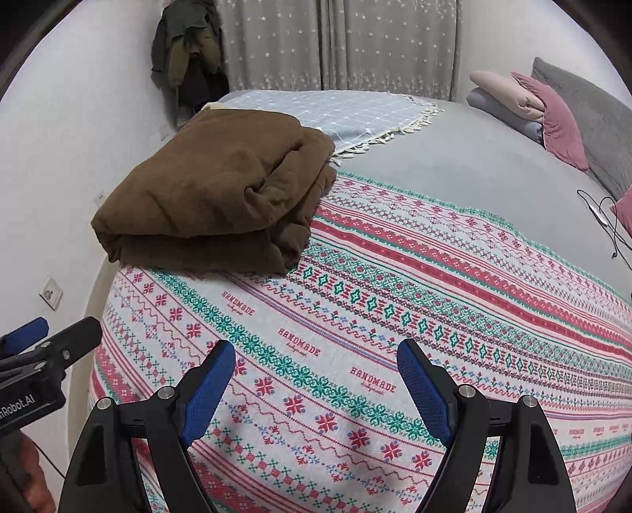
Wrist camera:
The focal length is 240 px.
depth of the grey bed at 474,166	0.385 m
the spot at 207,365 to the spot at 376,106 dist	0.839 m
the folded brown blanket at 221,193 camera distance	0.187 m
the spot at 310,187 z distance from camera	0.262 m
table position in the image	not visible
distance from camera to the light blue checked throw at 348,115	0.547 m
